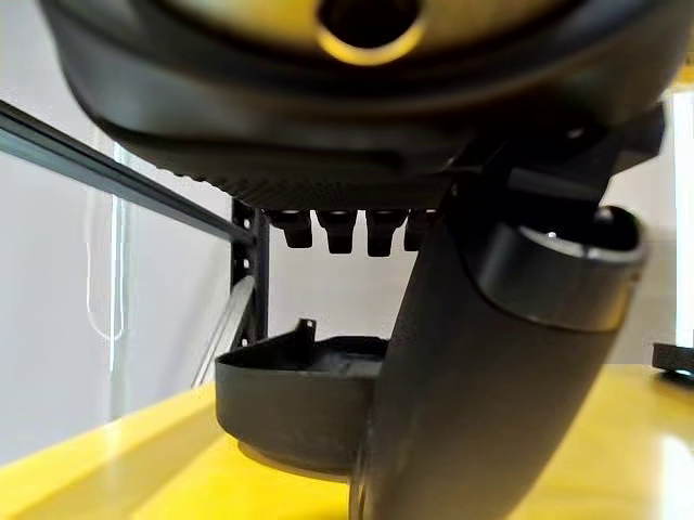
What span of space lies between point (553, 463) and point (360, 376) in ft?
0.31

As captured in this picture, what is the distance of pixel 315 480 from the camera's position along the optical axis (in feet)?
0.47

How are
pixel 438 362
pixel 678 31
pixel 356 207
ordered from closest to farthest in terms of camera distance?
pixel 678 31 → pixel 438 362 → pixel 356 207

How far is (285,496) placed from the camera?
0.13m

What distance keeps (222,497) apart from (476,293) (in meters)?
0.13

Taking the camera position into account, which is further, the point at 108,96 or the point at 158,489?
the point at 158,489

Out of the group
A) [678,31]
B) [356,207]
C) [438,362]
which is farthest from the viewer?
[356,207]

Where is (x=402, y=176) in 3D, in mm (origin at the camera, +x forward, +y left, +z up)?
(61, -7, 18)

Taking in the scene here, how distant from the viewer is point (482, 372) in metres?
0.06

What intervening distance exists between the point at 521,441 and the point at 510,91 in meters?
0.07

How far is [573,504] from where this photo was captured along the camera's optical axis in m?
0.11

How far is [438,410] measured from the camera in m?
0.07

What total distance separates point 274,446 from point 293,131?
0.13 meters

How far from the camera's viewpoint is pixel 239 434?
14.0cm

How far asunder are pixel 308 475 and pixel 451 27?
0.15 metres

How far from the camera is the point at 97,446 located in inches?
5.19

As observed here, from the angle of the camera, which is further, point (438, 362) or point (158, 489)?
point (158, 489)

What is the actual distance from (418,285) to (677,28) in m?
0.05

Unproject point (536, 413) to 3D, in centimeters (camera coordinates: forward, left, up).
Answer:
(6.4, -3.4, -2.7)

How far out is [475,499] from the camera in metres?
0.08

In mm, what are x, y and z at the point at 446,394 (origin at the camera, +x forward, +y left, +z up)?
(65, -16, -24)

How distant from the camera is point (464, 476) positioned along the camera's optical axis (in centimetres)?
7.3

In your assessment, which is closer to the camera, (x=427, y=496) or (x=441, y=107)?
(x=441, y=107)
